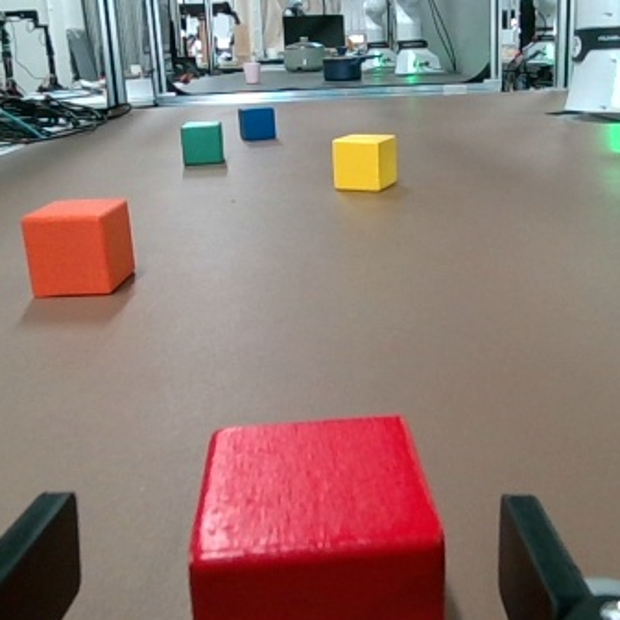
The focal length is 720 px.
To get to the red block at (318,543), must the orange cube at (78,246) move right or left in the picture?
right
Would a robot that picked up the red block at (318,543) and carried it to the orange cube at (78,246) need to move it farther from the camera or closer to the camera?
farther
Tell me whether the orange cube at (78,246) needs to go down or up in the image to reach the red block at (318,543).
down
